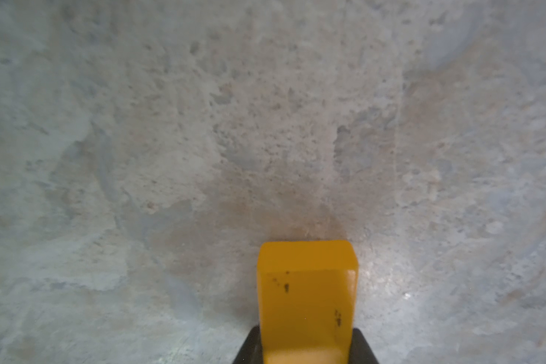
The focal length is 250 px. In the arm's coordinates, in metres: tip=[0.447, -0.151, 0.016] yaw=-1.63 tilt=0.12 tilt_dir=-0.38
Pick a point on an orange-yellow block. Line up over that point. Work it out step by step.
Orange-yellow block: at (306, 271)
Going straight down, the gripper lands at: (310, 338)
Gap right in the image ≈ -0.001 m
Gap up in the image ≈ 0.039 m
Image right, in the arm's axes = (cos(yaw), sin(yaw)) = (cos(-1.63), sin(-1.63)) = (-0.059, -0.998)
Image up, in the arm's axes = (-sin(yaw), cos(yaw)) = (0.998, -0.059)
Move = gap right × image right + gap up × image up = -0.001 × (-0.059, -0.998) + 0.039 × (0.998, -0.059) = (0.039, -0.001) m
Goal = tip + move = (0.447, -0.151) + (0.039, -0.001) = (0.486, -0.152) m
Length of the move = √(0.039² + (-0.001)²) = 0.039 m
Lined up already (within 0.02 m)? 0.039 ≥ 0.02, so no
